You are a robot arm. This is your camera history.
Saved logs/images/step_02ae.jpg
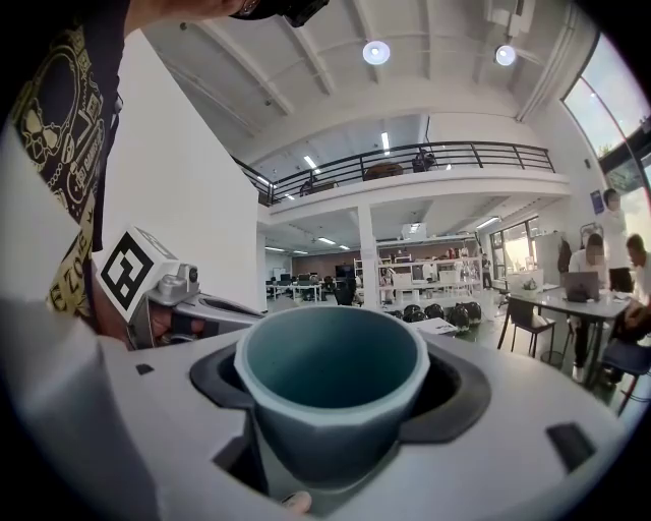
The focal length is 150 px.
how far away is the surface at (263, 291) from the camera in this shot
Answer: approx. 5.02 m
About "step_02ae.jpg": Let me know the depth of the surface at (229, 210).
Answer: approx. 1.19 m
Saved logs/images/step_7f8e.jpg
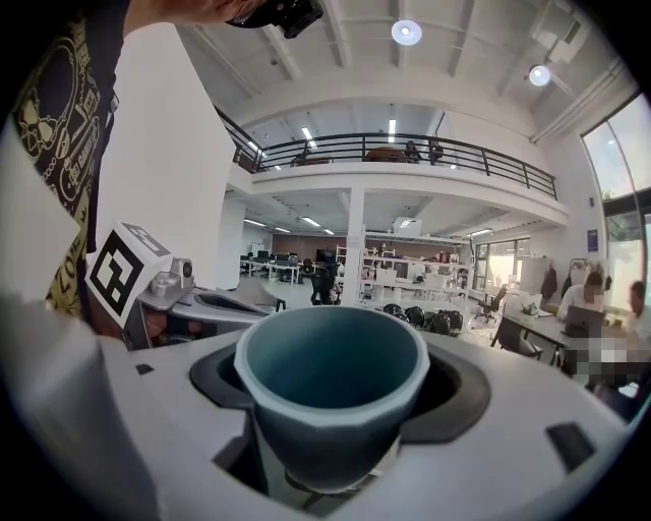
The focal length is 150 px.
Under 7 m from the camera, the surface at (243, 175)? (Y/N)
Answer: Y
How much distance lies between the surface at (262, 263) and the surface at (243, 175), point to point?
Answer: approx. 4.07 m
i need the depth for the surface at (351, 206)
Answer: approx. 2.56 m
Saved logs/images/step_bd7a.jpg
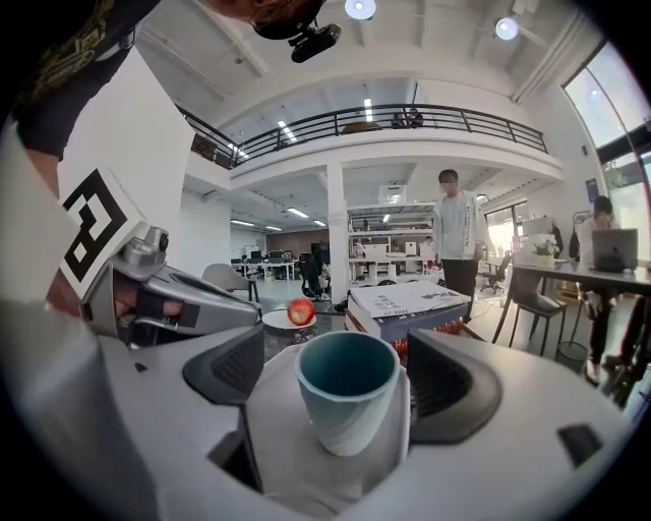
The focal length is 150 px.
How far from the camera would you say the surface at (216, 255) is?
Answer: approx. 3.89 m
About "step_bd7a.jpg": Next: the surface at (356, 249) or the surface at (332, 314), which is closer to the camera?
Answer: the surface at (332, 314)
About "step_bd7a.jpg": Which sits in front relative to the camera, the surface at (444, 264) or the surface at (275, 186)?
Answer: the surface at (444, 264)
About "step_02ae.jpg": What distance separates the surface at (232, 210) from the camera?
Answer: approx. 1.23 m
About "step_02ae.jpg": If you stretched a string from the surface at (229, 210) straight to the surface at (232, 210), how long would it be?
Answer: approx. 0.04 m
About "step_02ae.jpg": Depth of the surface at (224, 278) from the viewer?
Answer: approx. 1.10 m
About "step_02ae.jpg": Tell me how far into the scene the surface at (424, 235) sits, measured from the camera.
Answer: approx. 2.52 m
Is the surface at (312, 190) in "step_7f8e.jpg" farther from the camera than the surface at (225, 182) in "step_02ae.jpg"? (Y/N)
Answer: Y
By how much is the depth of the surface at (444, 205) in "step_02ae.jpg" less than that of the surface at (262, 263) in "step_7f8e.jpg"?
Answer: 3.15 m
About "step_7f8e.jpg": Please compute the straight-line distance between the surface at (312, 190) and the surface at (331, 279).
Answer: approx. 1.74 m
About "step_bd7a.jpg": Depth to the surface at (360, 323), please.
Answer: approx. 0.32 m
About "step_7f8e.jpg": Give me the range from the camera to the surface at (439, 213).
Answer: approx. 3.40 m
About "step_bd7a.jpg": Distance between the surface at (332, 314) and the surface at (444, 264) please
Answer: approx. 1.49 m
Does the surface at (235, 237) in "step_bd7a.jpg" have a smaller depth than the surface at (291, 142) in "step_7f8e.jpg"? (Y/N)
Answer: N
